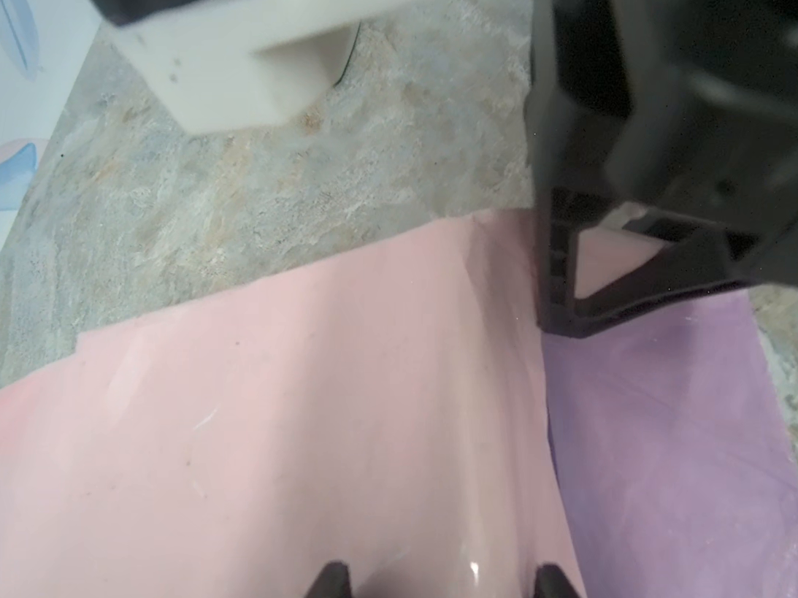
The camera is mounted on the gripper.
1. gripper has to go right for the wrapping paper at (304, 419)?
no
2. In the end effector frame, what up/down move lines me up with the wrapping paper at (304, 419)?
up 17 mm
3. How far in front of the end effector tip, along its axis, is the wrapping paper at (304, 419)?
~24 mm
